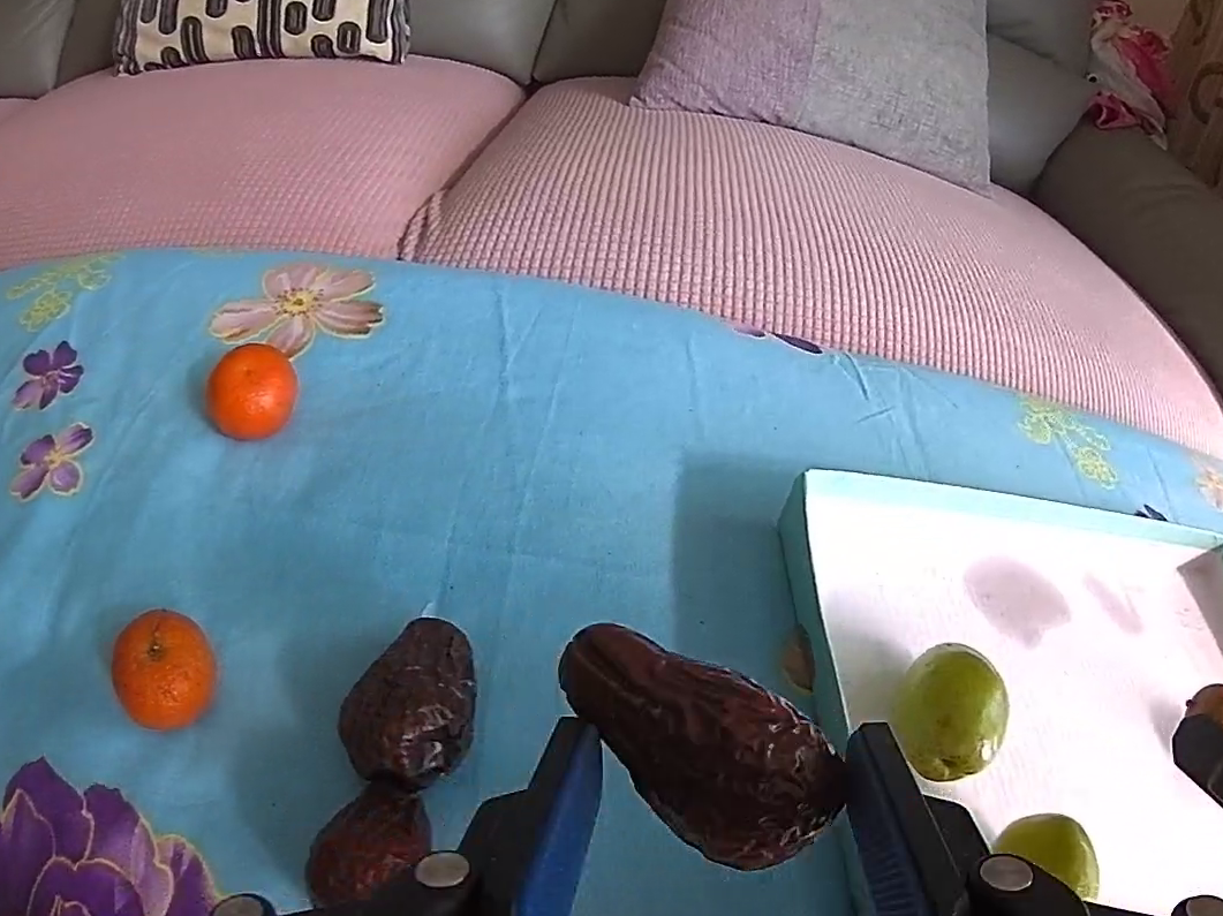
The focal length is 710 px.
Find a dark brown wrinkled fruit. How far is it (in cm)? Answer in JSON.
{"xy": [718, 755], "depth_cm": 10.6}
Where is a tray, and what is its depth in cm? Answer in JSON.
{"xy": [1103, 614], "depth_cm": 29.6}
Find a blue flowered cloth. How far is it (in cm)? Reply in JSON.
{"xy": [514, 459], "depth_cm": 25.6}
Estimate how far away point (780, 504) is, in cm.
28.2
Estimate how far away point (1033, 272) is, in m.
0.54
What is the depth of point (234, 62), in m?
0.47
